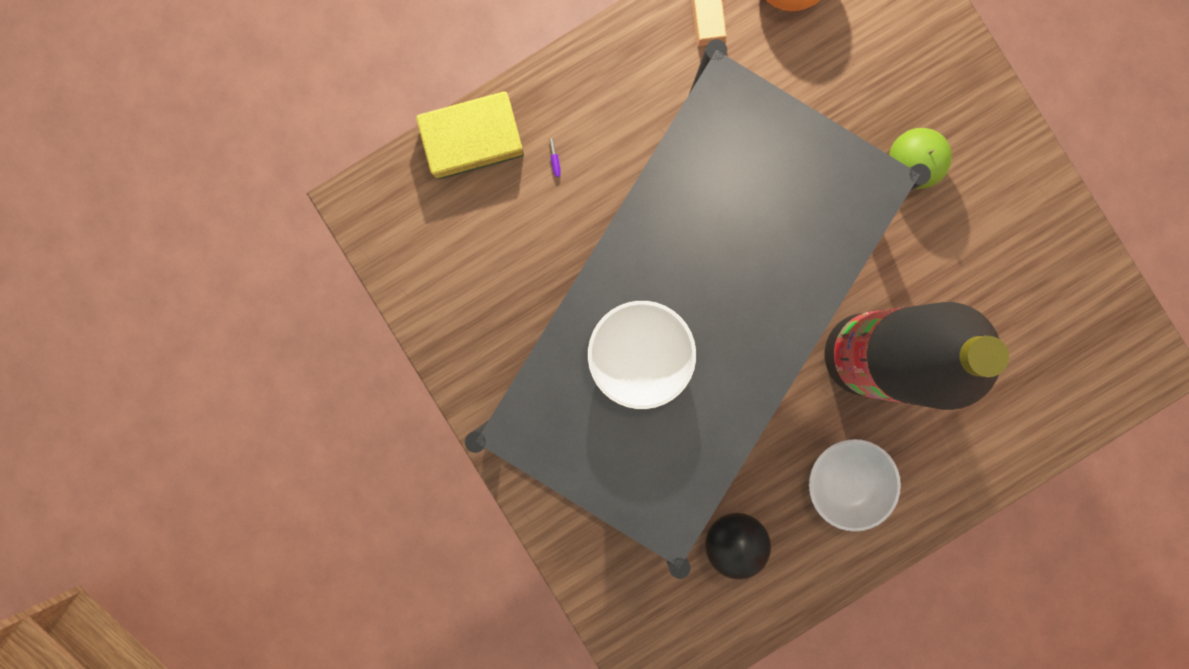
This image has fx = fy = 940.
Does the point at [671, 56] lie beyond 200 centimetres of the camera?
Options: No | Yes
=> No
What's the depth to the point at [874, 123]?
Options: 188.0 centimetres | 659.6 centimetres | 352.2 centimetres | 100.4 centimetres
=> 100.4 centimetres
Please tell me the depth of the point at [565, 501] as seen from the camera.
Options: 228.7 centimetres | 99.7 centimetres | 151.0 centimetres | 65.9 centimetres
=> 99.7 centimetres
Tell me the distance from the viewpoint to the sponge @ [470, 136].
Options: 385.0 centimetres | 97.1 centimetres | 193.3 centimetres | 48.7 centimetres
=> 97.1 centimetres
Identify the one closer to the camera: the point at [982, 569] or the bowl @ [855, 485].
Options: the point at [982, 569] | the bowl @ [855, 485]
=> the bowl @ [855, 485]
